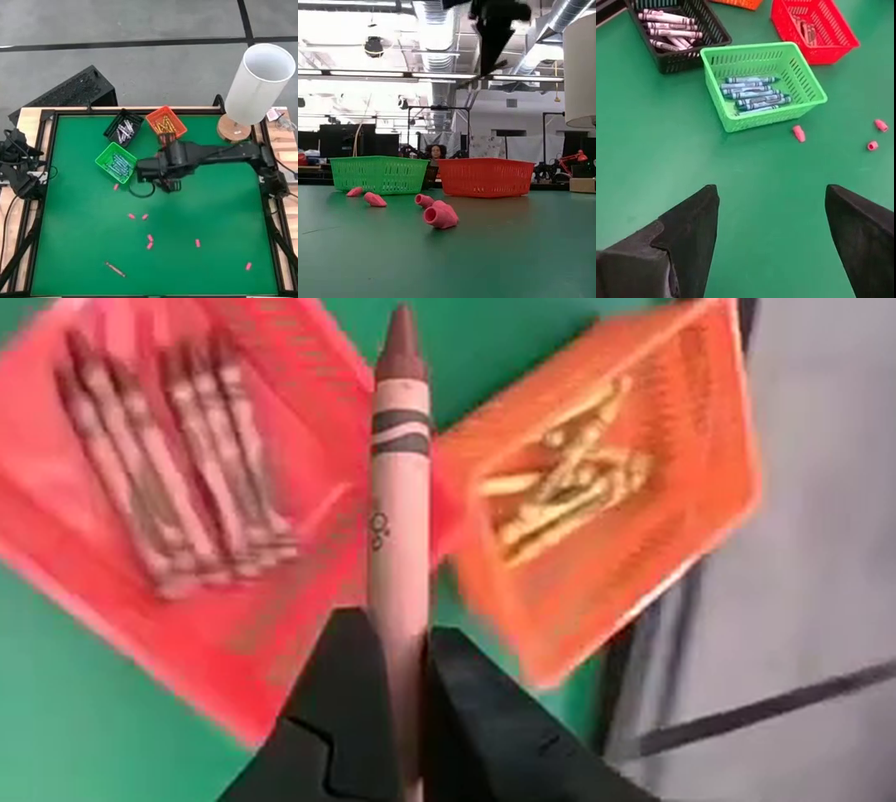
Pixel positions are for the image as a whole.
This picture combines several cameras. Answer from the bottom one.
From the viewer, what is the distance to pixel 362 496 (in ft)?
1.088

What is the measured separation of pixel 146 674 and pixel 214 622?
0.034 metres

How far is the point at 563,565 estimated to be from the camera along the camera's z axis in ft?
1.327

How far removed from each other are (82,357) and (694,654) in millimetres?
1873

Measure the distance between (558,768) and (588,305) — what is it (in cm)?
36.4

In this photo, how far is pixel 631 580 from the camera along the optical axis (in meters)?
0.389

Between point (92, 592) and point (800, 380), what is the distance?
1.961 meters

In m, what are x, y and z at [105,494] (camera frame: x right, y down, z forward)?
(-0.122, -0.020, 0.275)

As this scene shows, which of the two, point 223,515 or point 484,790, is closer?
point 484,790

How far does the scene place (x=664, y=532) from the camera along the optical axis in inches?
15.97

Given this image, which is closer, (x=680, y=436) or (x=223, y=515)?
(x=223, y=515)

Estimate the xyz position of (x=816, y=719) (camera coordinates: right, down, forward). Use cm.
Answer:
(96.6, 45.1, 235.3)

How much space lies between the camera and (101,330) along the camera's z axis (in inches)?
10.00

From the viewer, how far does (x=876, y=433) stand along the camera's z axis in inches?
86.49

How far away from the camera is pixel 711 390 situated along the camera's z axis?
408mm

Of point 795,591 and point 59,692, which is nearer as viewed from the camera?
point 59,692

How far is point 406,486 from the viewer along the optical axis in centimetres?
10.7

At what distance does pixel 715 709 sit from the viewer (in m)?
2.104

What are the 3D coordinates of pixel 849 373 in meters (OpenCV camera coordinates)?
(0.925, -0.417, 2.052)

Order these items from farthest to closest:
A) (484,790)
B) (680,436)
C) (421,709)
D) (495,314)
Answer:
(680,436) → (495,314) → (421,709) → (484,790)

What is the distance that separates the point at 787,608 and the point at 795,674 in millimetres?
221

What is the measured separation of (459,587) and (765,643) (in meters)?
1.928

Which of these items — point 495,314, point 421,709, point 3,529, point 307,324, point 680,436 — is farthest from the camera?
point 680,436
